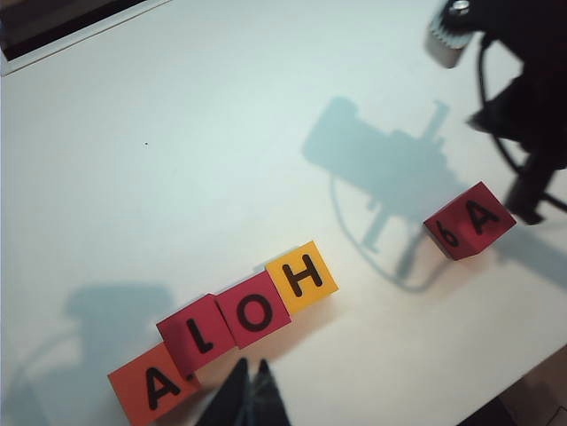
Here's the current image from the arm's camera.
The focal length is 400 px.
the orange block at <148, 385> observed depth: 33.3 cm
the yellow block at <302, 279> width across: 4.9 cm
